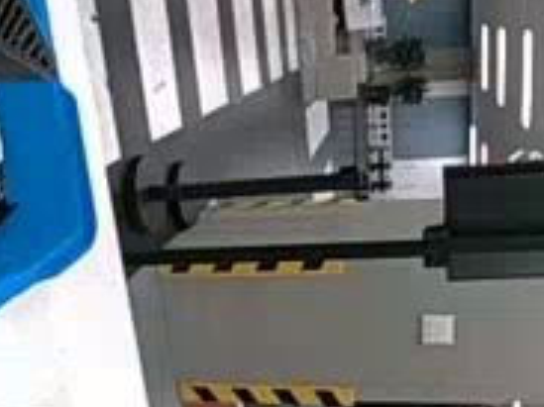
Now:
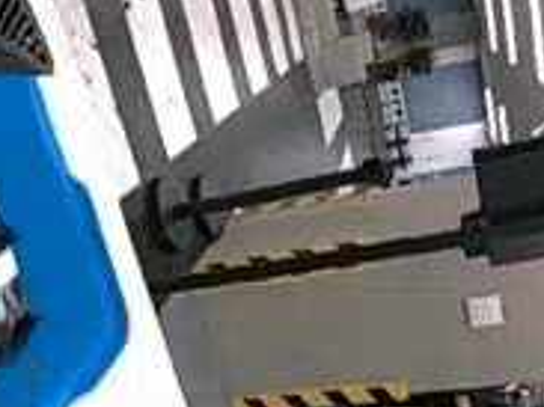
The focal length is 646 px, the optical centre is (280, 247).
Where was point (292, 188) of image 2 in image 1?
[269, 186]
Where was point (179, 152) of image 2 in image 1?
[163, 136]
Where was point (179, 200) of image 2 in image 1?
[156, 182]
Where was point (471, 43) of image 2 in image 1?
[463, 79]
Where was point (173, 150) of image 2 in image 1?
[157, 132]
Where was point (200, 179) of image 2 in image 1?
[179, 166]
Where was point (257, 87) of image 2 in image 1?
[248, 88]
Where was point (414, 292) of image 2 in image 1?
[373, 302]
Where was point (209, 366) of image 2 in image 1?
[164, 349]
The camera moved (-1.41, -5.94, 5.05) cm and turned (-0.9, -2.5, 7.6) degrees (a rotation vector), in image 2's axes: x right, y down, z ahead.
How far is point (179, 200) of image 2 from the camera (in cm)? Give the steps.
Same point in image 1: (156, 182)
Lens distortion: small
With the camera's turn undone = (156, 182) rotated by (0.9, 2.5, -7.6) degrees = (177, 187)
Parallax in y = 187 − 200 = -13 px
Pixels from centre = 187 − 247 = -60 px
Depth = (focal length × move down − pixels from centre × move ahead) ÷ parallax = (646 × (-5.94) − (-60) × 5.05) ÷ (-13) = (-3837.24 − (-303)) ÷ (-13) = -3534.24 ÷ (-13) = 271.9 cm
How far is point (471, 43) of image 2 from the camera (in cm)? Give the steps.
Same point in image 1: (463, 79)
Lens distortion: small
With the camera's turn undone = (463, 79) rotated by (0.9, 2.5, -7.6) degrees = (470, 41)
Parallax in y = 41 − 43 = -2 px, too small to triangulate
Depth by eye ≈ 1196.7 cm
